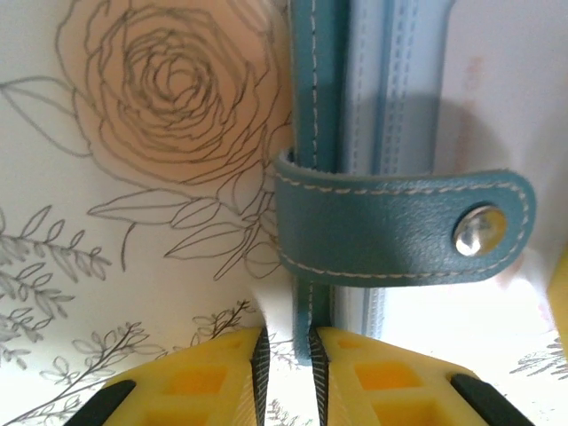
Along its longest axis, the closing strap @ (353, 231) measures 4.6 centimetres.
